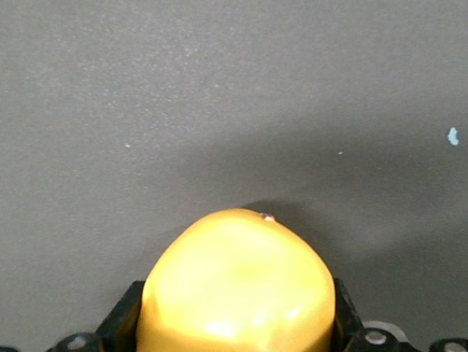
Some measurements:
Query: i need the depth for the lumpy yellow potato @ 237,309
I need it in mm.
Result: about 123 mm
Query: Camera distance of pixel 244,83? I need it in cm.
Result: about 16.1 cm
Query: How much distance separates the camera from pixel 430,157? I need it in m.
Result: about 0.159 m
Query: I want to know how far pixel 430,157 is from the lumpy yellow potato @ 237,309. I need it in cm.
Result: about 9.6 cm
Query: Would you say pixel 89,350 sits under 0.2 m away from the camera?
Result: yes
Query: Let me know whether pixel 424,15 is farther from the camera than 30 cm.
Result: no
